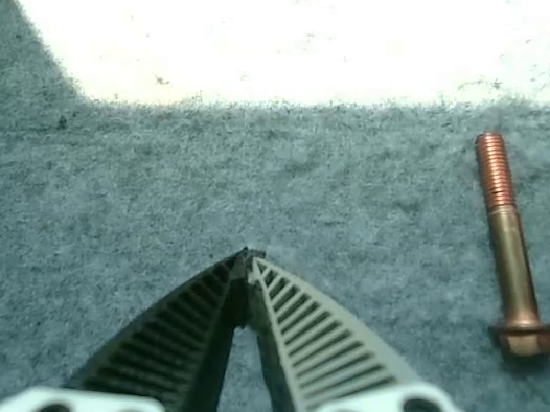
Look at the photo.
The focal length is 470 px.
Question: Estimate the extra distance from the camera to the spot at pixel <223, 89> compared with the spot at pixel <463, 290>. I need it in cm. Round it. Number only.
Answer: 3

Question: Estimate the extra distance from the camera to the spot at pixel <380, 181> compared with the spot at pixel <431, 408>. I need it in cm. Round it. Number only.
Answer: 10

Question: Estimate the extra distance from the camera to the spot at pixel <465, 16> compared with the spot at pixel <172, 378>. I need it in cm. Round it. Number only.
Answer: 10

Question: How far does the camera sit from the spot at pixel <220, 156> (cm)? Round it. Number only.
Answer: 18

